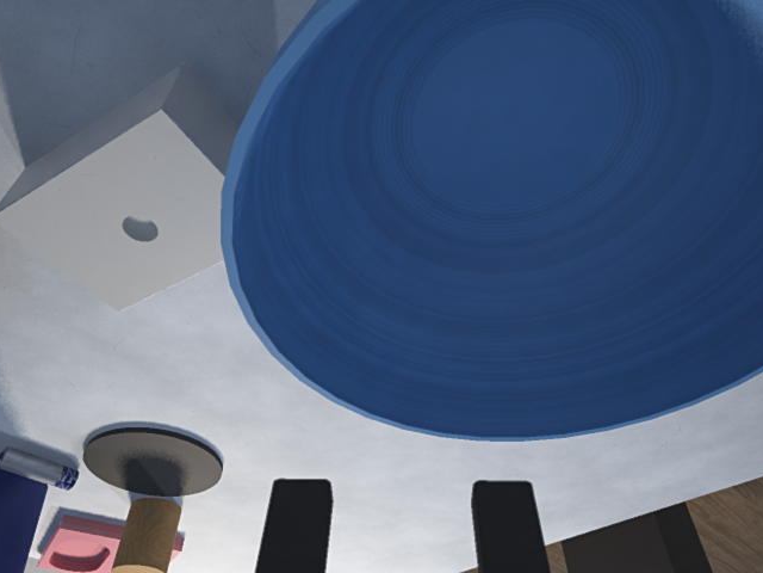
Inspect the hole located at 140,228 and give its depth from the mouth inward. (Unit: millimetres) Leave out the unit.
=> 3
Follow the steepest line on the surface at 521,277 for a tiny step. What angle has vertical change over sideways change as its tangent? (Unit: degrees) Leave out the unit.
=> 48
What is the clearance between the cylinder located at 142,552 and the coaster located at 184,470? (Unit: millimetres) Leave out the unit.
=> 12
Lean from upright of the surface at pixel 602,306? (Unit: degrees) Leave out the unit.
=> 27
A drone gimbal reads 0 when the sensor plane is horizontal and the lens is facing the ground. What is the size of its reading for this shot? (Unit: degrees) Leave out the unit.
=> 45
